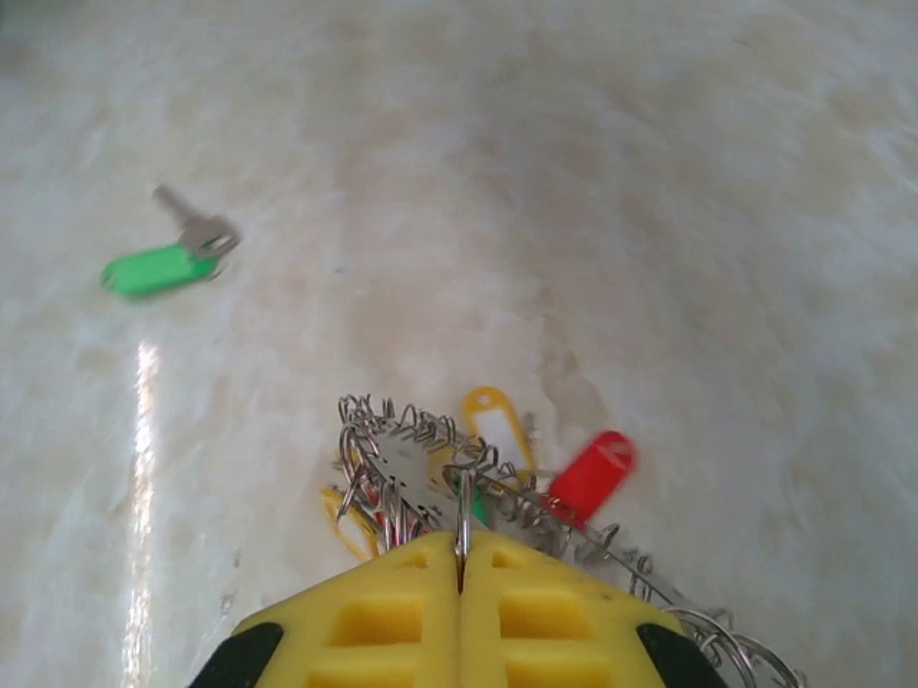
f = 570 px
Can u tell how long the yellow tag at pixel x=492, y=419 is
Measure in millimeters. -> 41 millimeters.
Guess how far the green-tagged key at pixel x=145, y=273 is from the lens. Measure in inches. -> 10.1 inches.
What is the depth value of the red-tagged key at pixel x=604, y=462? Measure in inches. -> 9.8 inches.
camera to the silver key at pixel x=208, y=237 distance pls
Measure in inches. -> 10.7 inches.
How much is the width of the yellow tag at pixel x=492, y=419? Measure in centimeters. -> 1.7 centimeters.
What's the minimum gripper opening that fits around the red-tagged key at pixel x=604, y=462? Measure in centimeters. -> 2.1 centimeters.
